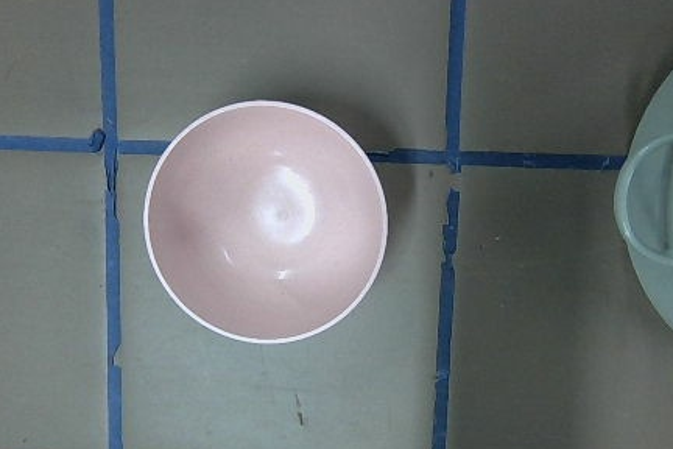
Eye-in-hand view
Input: How much is the width of the pink bowl?
Output: 14.9cm.
Input: how far away is the pink bowl from the camera in this shot
Output: 50.1cm.
